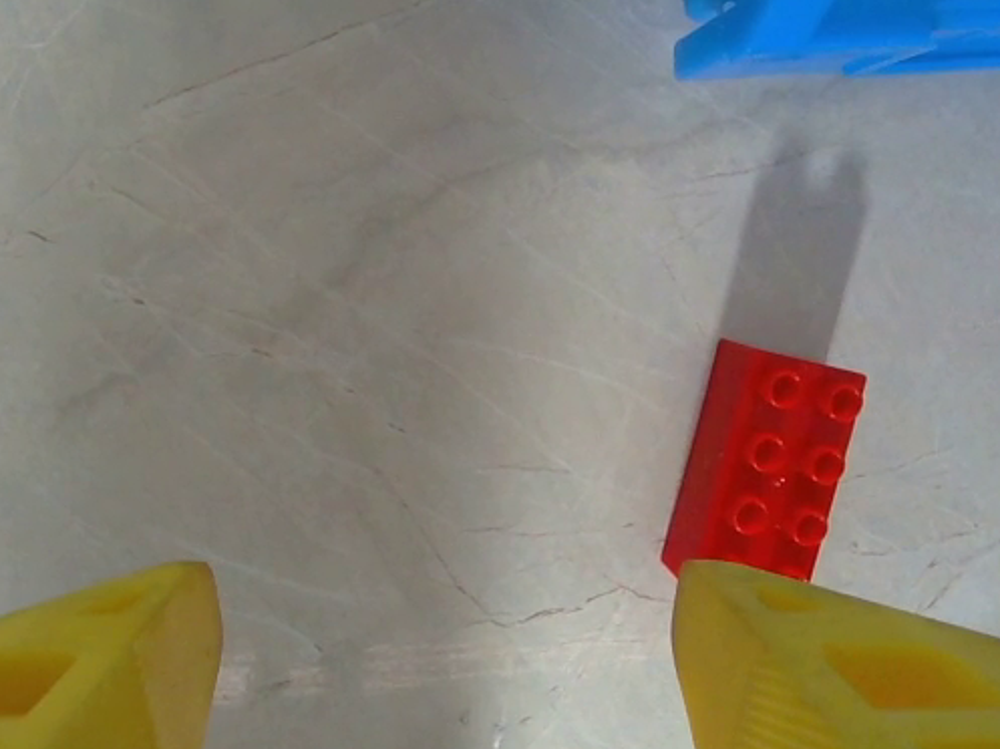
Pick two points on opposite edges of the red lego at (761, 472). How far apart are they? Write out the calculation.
Real span ≈ 3.5 cm
Endpoints: (691, 453), (834, 492)
Span in the image = √((834 − 691)² + (492 − 453)²) = 148 px
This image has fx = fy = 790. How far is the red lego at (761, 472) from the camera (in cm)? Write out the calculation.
Depth = focal length × real span ÷ span in the image = 790 × 3.5 ÷ 148 = 18.7 cm
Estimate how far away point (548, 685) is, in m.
0.214
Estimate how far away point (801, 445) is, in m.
0.194
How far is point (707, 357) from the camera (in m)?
0.210
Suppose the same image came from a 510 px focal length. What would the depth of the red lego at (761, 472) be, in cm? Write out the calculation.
Depth = focal length × real span ÷ span in the image = 510 × 3.5 ÷ 148 = 12.1 cm
